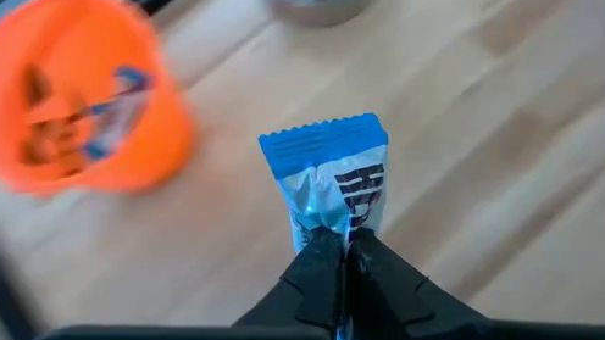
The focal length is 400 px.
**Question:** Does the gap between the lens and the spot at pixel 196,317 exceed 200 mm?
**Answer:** yes

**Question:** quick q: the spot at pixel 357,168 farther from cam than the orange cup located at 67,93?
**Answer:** no

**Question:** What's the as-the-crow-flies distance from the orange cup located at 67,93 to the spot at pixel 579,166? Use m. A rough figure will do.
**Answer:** 0.44 m

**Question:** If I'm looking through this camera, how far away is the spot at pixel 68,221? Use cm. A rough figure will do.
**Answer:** 37 cm

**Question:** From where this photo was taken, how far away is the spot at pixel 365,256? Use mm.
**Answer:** 84 mm

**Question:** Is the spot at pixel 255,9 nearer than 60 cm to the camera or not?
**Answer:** yes

